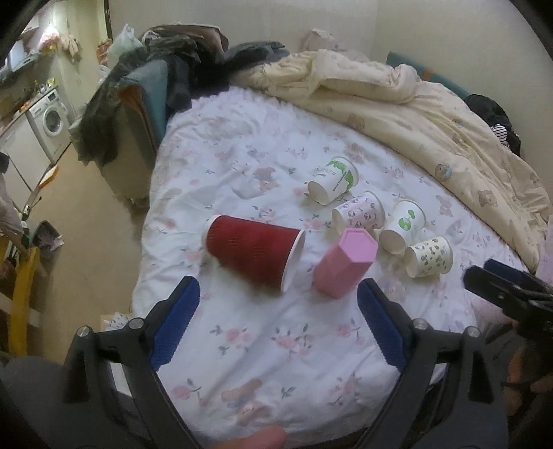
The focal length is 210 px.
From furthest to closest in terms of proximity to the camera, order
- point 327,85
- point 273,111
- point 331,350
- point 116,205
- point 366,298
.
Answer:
point 116,205 → point 273,111 → point 327,85 → point 331,350 → point 366,298

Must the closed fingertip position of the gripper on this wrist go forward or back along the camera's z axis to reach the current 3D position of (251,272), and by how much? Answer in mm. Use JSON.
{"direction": "forward", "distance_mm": 131}

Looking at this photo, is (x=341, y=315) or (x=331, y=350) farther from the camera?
(x=341, y=315)

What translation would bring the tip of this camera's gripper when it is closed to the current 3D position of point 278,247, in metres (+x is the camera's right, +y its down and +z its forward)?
(0.000, -0.005, 0.113)

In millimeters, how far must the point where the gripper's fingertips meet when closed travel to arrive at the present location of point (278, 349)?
161

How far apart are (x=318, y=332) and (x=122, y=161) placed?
907 mm

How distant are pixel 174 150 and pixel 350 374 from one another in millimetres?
556

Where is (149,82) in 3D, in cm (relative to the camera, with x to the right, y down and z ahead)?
(-32.2, -34.8, 37.4)

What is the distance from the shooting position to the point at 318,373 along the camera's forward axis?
0.687ft

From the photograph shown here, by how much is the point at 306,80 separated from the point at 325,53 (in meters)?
0.132

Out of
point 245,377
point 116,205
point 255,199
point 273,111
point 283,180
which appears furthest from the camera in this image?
point 116,205

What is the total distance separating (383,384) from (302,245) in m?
0.237

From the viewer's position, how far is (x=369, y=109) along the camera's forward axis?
0.523m

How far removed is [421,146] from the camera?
1.455 ft

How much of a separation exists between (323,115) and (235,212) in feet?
1.478

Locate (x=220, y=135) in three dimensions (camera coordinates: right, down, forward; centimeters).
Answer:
(-15.5, -23.1, 52.4)

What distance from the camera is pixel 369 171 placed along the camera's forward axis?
46.5 cm

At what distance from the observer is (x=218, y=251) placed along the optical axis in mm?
274

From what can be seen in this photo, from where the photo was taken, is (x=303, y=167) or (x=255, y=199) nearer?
(x=255, y=199)

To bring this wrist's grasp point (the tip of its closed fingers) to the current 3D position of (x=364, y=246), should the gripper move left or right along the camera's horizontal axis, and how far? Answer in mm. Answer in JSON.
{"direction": "right", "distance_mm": 101}

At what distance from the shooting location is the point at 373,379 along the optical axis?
7.76 inches

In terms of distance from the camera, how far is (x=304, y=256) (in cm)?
32.6

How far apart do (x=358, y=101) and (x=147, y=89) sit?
1.924 feet

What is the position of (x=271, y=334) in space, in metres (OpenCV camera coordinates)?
(-0.008, 0.144, 0.245)

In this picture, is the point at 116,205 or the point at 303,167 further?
the point at 116,205

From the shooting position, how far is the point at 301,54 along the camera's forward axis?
744 millimetres

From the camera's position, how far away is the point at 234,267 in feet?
0.909
